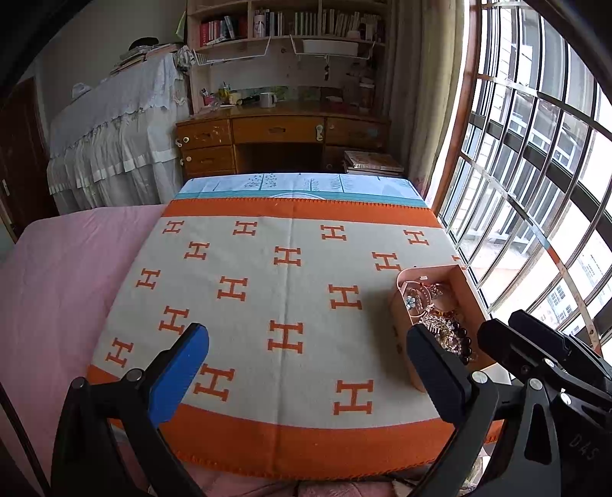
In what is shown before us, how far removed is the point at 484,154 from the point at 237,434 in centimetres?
110.2

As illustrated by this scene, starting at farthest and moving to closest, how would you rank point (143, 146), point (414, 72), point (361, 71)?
point (361, 71) > point (143, 146) > point (414, 72)

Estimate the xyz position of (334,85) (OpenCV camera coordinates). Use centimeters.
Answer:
(20.5, -119.8, 128.2)

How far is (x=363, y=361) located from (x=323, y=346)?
0.185 ft

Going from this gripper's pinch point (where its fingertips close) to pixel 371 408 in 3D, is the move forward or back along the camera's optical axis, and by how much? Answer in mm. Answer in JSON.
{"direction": "forward", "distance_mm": 99}

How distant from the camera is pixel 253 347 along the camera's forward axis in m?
0.287

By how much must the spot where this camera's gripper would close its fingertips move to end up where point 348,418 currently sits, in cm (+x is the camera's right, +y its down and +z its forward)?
(5.1, 14.8, 9.2)

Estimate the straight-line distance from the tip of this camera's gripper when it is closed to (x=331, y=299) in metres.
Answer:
0.216

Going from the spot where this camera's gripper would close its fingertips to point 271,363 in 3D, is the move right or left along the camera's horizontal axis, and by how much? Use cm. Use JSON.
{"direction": "left", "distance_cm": 4.1}

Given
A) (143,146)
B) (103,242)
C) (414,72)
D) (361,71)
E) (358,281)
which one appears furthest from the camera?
(361,71)

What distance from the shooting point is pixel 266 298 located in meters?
0.341

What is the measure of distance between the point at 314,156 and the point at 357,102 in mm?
457

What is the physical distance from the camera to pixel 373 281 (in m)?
0.365

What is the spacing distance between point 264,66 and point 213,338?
1.698 m

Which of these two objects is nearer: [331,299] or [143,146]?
[331,299]

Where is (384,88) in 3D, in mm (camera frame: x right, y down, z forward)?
(463, -983, 1035)

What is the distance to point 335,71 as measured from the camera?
1207mm

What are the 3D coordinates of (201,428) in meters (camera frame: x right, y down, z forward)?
(-0.122, 0.199, 0.204)

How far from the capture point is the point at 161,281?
357mm

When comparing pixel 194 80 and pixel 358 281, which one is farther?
pixel 194 80

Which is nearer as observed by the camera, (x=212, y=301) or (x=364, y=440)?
(x=364, y=440)

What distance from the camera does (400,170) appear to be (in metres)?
0.940

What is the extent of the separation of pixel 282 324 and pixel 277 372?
70 mm

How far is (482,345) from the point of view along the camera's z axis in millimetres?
94

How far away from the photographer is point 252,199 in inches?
20.83

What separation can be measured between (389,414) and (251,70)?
6.064 ft

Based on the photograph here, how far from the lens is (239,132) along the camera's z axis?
1.090m
